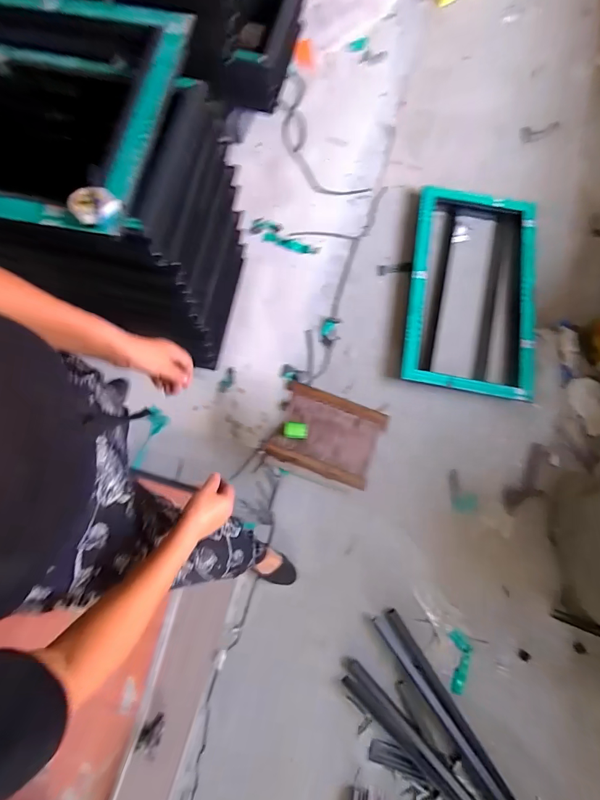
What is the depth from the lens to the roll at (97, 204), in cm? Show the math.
Edge pixels: (66, 206), (122, 206)
Physical size across the view: about 9.7 cm
Apparent size = 122 - 66 = 56 px
Focal length: about 380 px
Depth = focal length * physical size / apparent size = 380 * 9.7 / 56 = 65.8 cm
